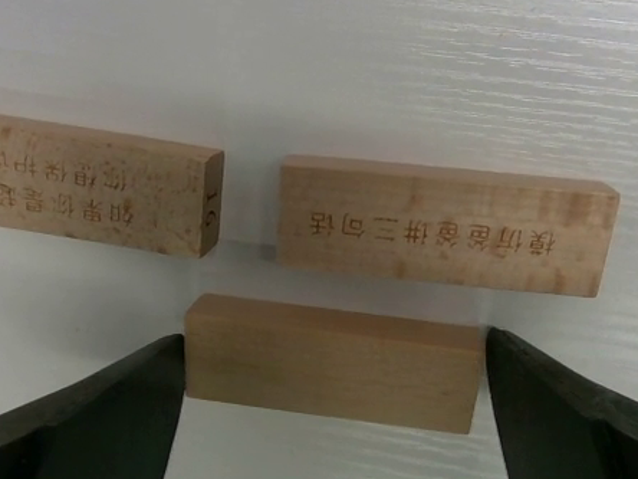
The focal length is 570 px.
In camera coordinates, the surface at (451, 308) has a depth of 146 mm.
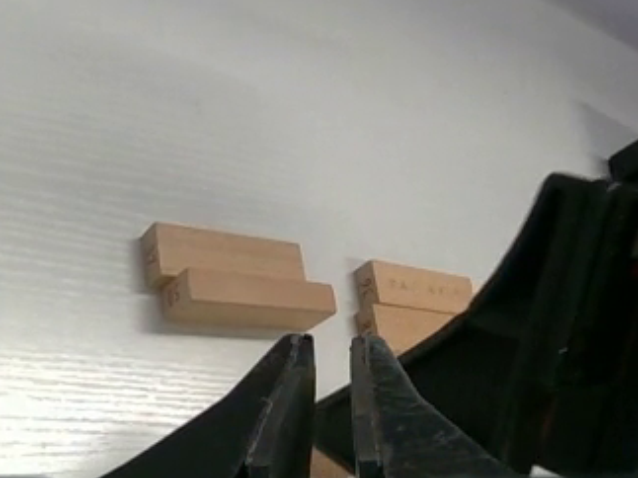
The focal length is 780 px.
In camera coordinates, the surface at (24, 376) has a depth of 281 mm.
